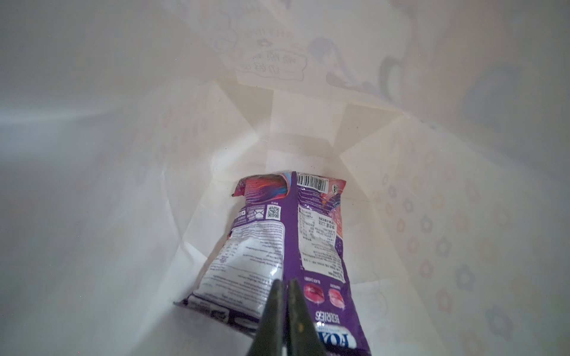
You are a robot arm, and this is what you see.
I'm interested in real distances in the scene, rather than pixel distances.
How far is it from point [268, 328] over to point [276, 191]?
around 12.8 centimeters

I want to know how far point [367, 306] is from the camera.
around 17.5 centimeters

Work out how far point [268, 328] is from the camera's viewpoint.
around 6.5 centimeters

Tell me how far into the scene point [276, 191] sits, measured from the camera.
around 18.9 centimeters

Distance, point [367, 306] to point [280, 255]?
around 9.7 centimeters

